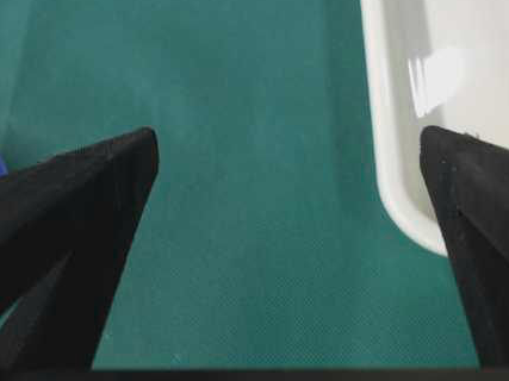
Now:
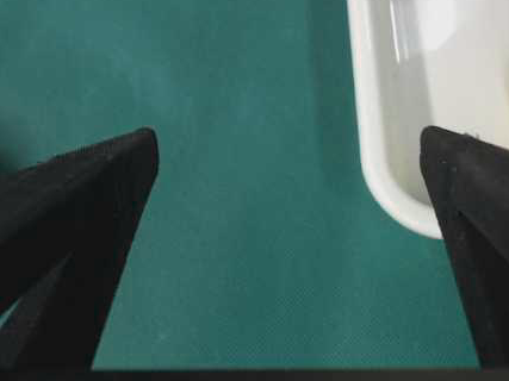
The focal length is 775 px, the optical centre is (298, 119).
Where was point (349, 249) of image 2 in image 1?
[366, 273]
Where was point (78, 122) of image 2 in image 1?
hidden
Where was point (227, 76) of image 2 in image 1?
[245, 105]
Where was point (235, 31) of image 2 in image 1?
[253, 62]
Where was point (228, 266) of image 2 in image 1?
[244, 288]
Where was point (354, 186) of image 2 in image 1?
[370, 212]
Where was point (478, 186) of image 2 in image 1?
on the gripper
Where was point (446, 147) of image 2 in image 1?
on the gripper
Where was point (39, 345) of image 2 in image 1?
on the gripper
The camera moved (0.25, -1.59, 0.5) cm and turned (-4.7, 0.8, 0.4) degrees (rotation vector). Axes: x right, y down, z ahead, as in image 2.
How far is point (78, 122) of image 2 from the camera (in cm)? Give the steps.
Same point in image 1: hidden, so can't triangulate
Depth by eye ≈ 33.0 cm
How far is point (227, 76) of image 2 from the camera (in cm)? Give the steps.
Same point in image 1: (245, 105)
Lens distortion: small
Corrected for the turn = (245, 105) rotated by (4.7, -0.8, -0.4) degrees = (234, 42)
Shift in y = 42 - 76 = -34 px
Pixels from centre = 42 - 119 = -77 px
Depth = (focal length · move down - pixels from centre · move ahead) / shift = (775 · (-1.59) - (-77) · 0.5) / (-34) = (-1232.25 - (-38.5)) / (-34) = -1193.75 / (-34) = 35.1 cm
